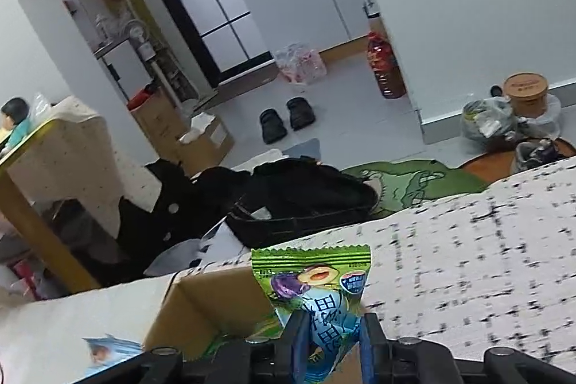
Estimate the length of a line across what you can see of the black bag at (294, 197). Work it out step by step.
True size ≈ 37.4 cm
Endpoints: (227, 215), (360, 180)
Size in the image = √((360 − 227)² + (215 − 180)²) = 138 px
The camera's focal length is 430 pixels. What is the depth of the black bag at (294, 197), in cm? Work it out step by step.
Distance = focal length × true size / size in the image = 430 × 37.4 / 138 = 116.5 cm
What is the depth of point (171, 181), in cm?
140.9
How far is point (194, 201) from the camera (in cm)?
143.5
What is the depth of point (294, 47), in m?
2.258
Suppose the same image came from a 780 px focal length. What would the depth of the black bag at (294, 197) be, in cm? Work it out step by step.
Distance = focal length × true size / size in the image = 780 × 37.4 / 138 = 211.4 cm
